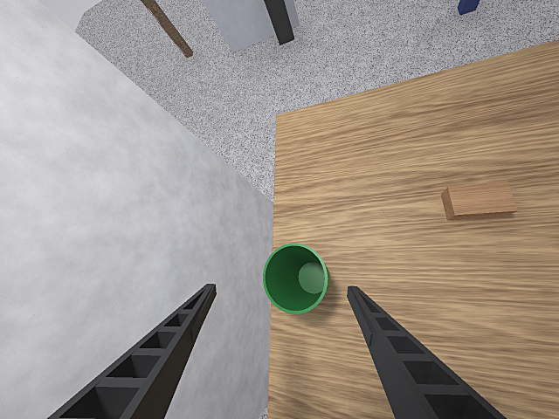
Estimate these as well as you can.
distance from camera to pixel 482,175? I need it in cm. 28.2 cm
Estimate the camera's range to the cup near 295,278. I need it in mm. 313 mm
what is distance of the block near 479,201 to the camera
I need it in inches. 9.9 in
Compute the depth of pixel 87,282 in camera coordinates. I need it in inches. 11.7 in
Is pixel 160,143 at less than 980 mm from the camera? Yes
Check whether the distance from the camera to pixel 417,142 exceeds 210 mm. Yes
